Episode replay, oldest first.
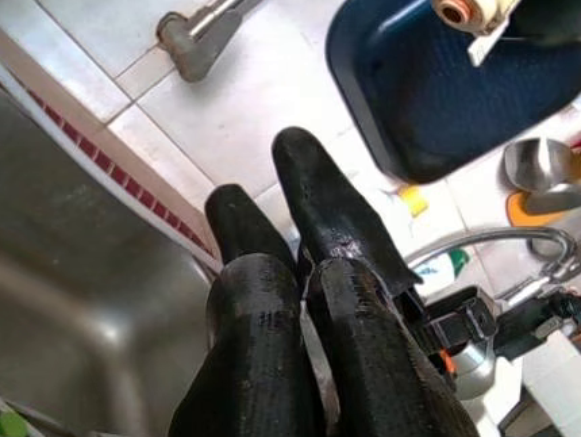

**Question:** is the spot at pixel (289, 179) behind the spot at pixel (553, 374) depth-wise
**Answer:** Nope.

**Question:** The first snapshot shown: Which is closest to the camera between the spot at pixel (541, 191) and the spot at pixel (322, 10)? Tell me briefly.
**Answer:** Closer: the spot at pixel (322, 10)

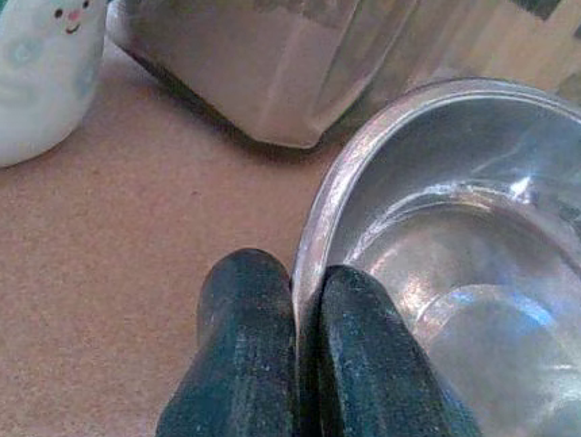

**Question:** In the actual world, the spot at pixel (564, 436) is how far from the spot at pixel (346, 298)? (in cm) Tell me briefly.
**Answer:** About 11.6 centimeters apart.

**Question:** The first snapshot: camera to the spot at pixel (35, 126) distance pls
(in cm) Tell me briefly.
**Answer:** Somewhere near 39.2 centimeters.

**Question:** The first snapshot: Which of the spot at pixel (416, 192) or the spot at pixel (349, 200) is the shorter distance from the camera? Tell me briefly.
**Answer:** Pretty sure it's the spot at pixel (349, 200).

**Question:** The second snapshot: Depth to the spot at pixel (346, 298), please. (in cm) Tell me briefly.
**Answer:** The camera is 8.1 centimeters from the spot at pixel (346, 298).

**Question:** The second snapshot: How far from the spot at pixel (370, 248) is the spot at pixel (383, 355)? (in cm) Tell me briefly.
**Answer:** roughly 8.1 centimeters

